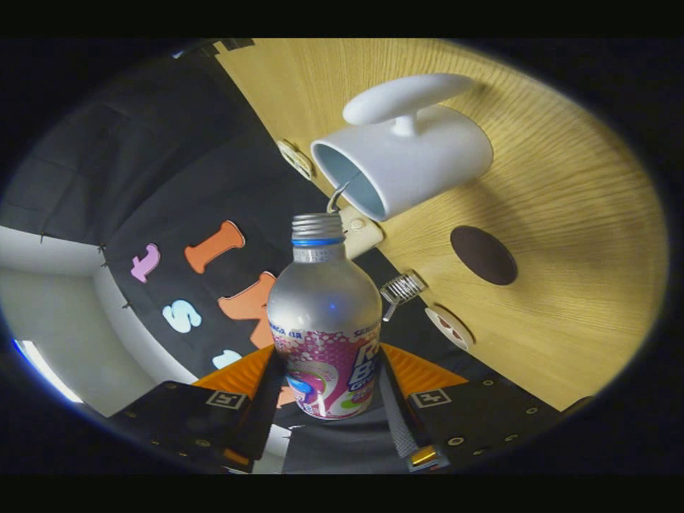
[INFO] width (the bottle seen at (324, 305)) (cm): 5.7
